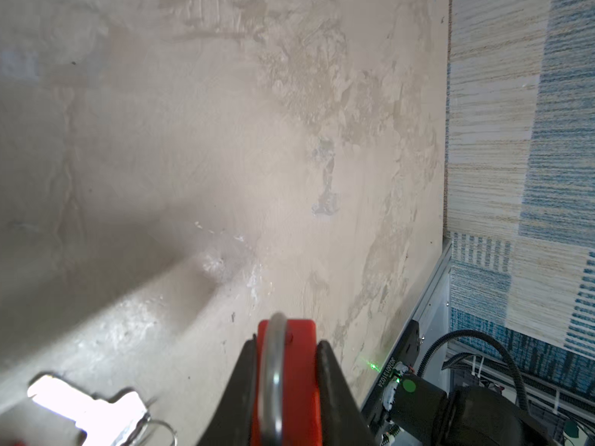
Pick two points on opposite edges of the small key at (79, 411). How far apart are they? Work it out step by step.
Physical span ≈ 4.3 cm
Edges: (39, 404), (142, 424)
Apparent span = √((142 − 39)² + (424 − 404)²) = 105 px
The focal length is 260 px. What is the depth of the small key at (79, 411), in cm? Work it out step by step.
Distance = focal length × physical span ÷ apparent span = 260 × 4.3 ÷ 105 = 10.6 cm
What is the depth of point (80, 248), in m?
0.10
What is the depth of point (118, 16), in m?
0.09
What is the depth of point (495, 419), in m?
0.26
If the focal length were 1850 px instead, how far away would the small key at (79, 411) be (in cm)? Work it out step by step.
Distance = focal length × physical span ÷ apparent span = 1850 × 4.3 ÷ 105 = 75.8 cm
